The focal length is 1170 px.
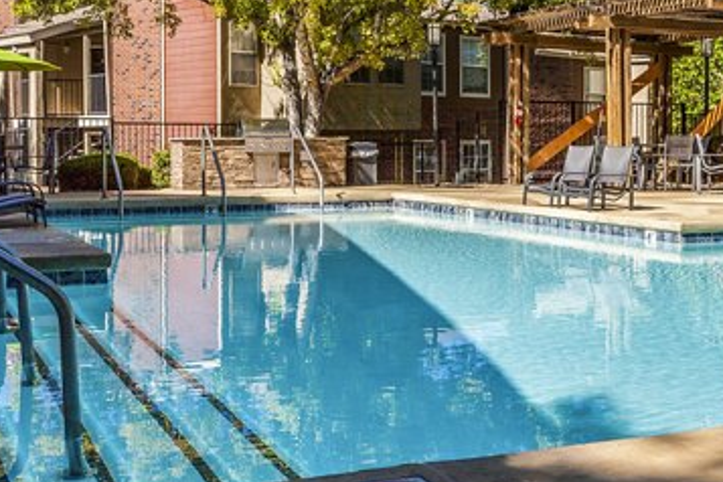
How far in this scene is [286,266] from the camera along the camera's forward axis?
10.3 meters

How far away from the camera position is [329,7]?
60.3 feet

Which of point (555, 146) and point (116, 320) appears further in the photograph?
point (555, 146)

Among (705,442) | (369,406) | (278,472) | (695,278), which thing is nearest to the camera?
(705,442)

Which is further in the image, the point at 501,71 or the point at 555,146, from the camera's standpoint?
the point at 501,71

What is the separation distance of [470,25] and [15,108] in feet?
38.8

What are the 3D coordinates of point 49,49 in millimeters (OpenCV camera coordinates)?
(-6816, -4192, 25711)

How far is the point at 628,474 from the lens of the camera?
288 centimetres

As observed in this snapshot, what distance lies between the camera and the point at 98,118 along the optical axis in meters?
22.0

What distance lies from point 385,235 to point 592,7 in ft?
19.3

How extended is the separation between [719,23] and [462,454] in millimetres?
15074

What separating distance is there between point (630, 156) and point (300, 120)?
827cm

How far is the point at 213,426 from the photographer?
4.82 meters

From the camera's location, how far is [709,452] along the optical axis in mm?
3054

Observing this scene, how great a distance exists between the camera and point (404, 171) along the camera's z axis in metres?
23.3

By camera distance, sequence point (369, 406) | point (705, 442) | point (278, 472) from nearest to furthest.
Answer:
1. point (705, 442)
2. point (278, 472)
3. point (369, 406)

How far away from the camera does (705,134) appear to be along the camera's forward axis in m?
20.0

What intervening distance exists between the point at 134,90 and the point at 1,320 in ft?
57.6

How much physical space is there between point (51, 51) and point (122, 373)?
21345mm

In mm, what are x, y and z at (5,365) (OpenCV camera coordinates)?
(-1767, 616, 5902)

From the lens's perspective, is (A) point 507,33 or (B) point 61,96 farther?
(B) point 61,96

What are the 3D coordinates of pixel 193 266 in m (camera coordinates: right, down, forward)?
(-1.46, 0.22, 10.22)

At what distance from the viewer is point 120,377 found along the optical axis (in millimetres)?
5679
